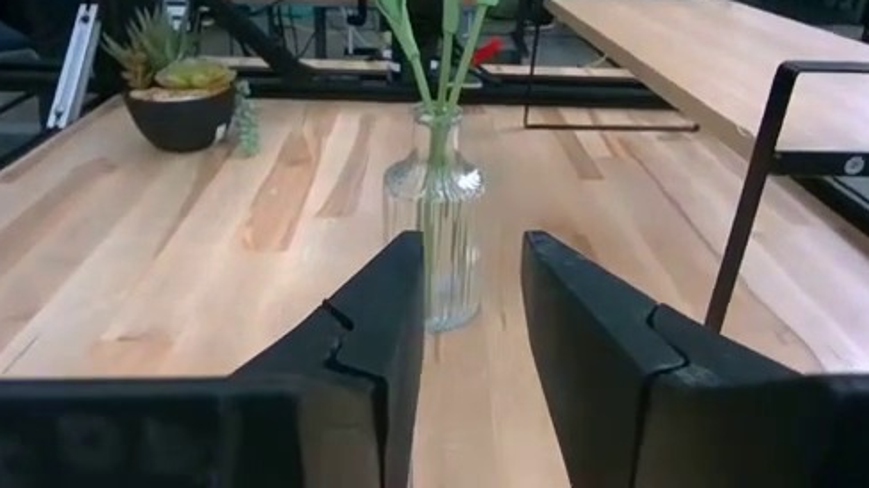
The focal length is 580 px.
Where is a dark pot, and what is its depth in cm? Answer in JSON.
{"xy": [178, 123], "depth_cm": 52.2}
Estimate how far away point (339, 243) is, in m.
0.416
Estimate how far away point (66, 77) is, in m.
0.613
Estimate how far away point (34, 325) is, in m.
0.325
